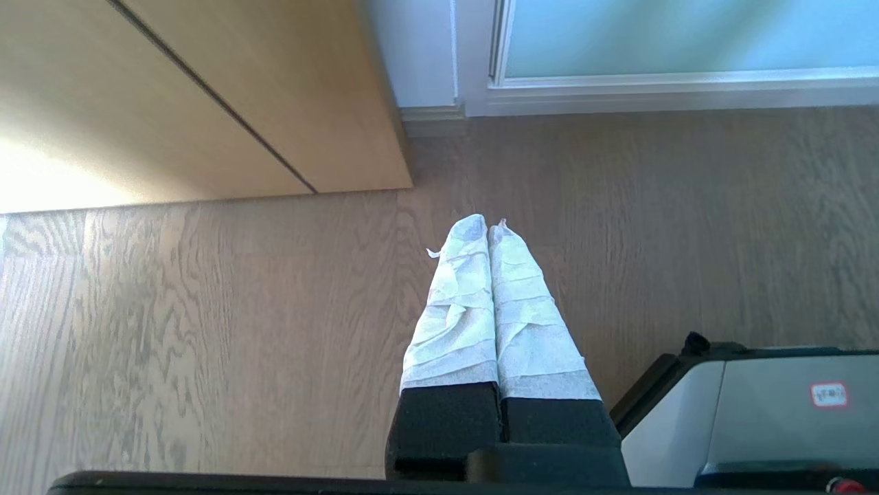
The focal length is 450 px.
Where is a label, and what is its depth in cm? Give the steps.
Pixel: (828, 392)
Edges: (812, 395), (846, 394)
Size in the image = sqrt((846 - 812)^2 + (395 - 394)^2) = 34 px
Physical size ≈ 3.2 cm
Distance = focal length * physical size / size in the image = 450 * 3.2 / 34 = 42.4 cm
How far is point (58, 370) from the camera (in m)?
0.72
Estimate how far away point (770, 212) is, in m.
0.74
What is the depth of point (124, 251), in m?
0.75
